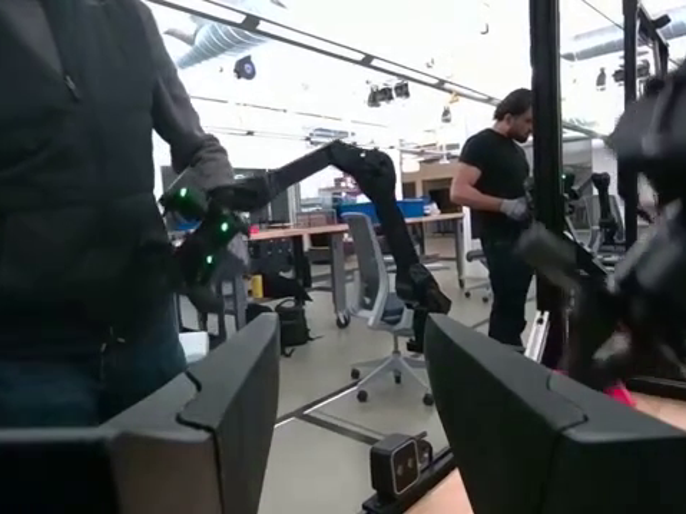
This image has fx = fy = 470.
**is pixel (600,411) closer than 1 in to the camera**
No.

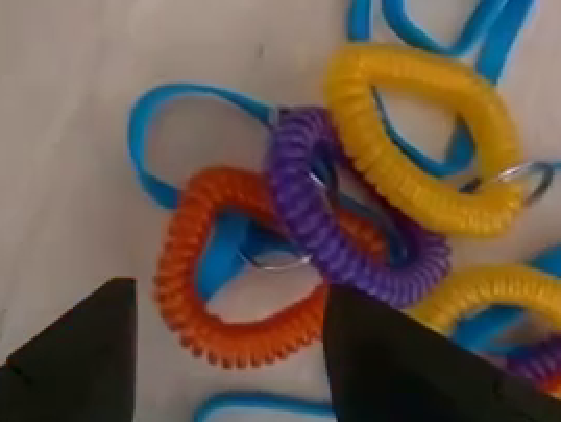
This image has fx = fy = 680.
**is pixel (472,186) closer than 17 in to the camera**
Yes.

